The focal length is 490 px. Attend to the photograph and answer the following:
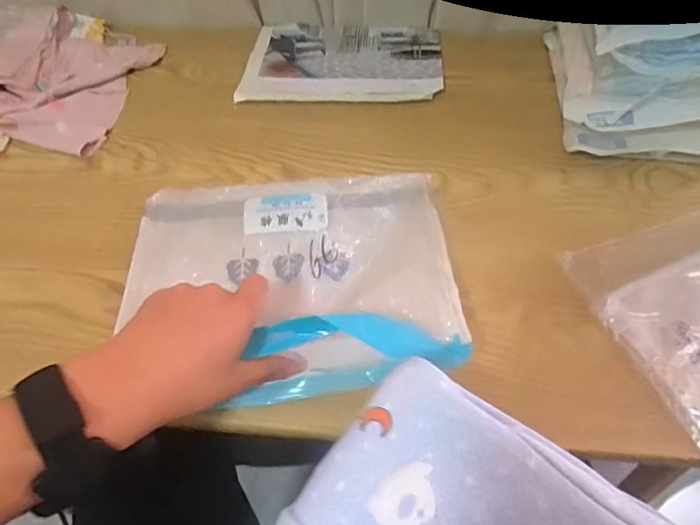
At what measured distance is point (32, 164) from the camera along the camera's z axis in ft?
1.85

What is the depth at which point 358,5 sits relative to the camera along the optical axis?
714mm

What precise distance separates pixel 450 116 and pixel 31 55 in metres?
0.58

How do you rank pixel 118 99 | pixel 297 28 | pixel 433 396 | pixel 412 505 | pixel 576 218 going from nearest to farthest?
1. pixel 412 505
2. pixel 433 396
3. pixel 576 218
4. pixel 118 99
5. pixel 297 28

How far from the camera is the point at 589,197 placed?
0.50m

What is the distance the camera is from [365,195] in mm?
497

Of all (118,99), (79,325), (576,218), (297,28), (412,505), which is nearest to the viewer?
(412,505)

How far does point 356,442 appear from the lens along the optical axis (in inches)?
11.48

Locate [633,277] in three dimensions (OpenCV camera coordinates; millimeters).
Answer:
(249, 13, 433)

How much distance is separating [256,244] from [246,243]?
0.01 meters

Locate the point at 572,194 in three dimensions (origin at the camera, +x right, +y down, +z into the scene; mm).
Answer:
(228, -70, 506)

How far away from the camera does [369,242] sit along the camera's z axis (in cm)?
45.4

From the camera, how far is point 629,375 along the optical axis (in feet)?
1.27

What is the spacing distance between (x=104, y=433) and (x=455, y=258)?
1.025ft

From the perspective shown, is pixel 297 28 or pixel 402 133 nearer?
pixel 402 133

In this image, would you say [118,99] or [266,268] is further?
[118,99]

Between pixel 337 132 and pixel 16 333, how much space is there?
38.0cm

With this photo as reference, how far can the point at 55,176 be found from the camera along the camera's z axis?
546 mm

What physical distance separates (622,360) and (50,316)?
1.582ft

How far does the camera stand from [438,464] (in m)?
0.27

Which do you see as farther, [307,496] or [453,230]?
[453,230]

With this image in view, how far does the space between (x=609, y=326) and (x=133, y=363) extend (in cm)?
36.3

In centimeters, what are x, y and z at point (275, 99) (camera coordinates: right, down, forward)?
(-9.4, -20.6, 62.4)
